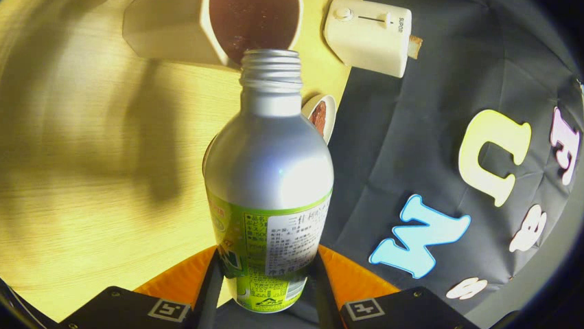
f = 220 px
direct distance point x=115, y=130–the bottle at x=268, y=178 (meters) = 0.180
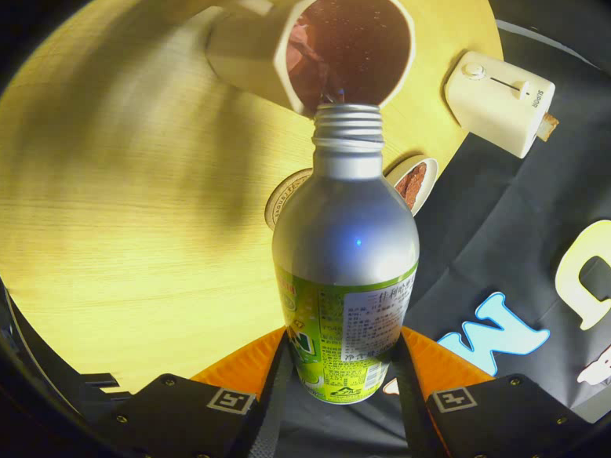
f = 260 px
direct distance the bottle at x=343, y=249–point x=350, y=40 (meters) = 0.178
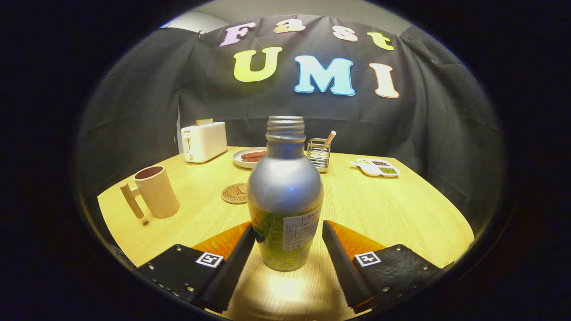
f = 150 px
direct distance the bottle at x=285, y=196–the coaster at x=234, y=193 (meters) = 0.261
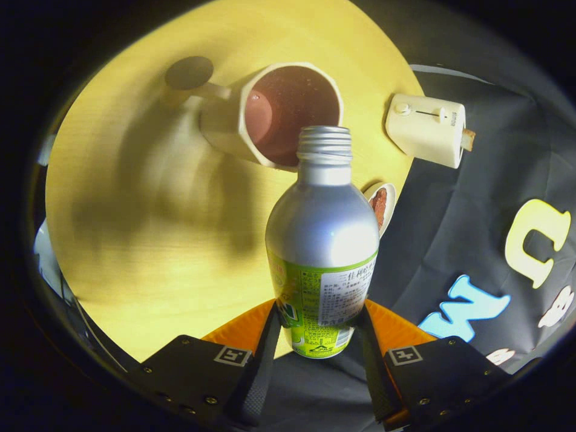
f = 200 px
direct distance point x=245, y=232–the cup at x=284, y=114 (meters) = 0.187
